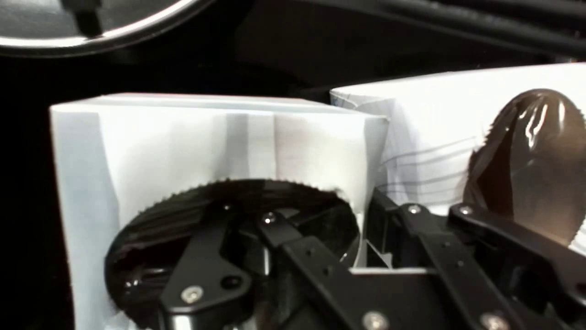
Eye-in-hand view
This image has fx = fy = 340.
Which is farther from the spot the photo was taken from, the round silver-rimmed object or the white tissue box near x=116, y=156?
the round silver-rimmed object
